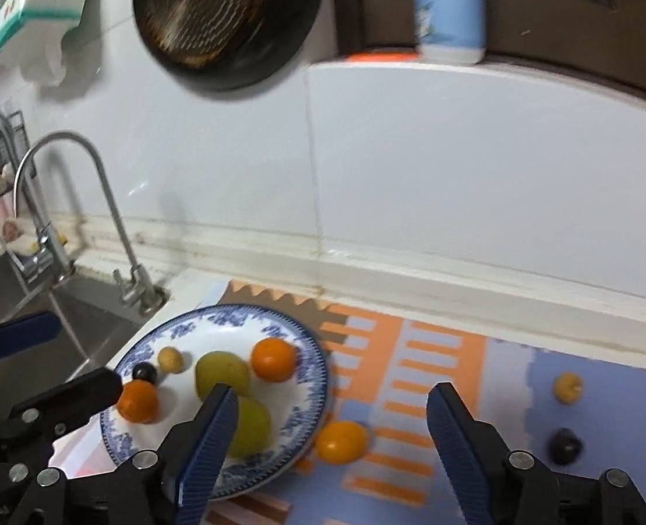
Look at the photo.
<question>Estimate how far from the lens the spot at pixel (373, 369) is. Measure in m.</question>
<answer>The spot at pixel (373, 369) sits about 0.311 m away.</answer>
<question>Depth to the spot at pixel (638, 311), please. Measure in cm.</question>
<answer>The depth is 26.5 cm.</answer>
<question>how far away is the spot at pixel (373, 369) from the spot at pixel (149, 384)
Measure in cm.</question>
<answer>Close to 20.1 cm.</answer>
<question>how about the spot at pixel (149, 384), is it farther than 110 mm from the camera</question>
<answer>Yes.</answer>
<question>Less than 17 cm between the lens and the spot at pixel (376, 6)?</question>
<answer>No.</answer>
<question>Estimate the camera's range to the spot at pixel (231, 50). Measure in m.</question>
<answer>About 0.272 m.</answer>
